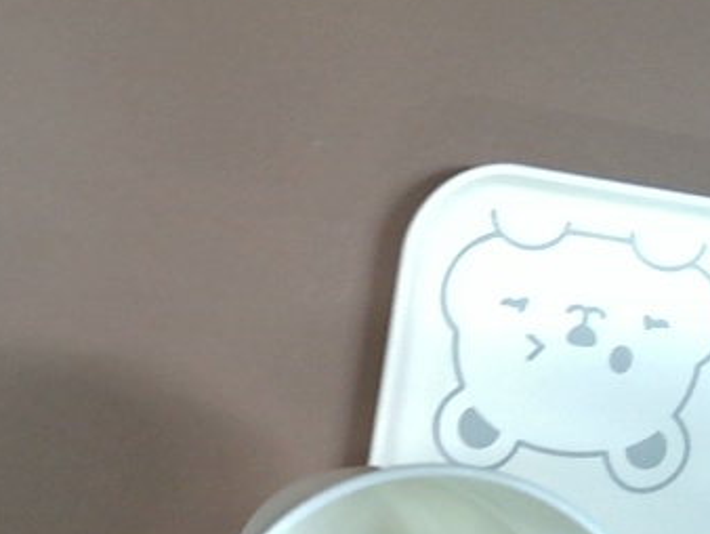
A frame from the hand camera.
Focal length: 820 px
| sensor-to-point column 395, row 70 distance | 0.282 m. |
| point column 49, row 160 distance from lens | 0.261 m. |
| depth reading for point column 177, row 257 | 0.268 m. |
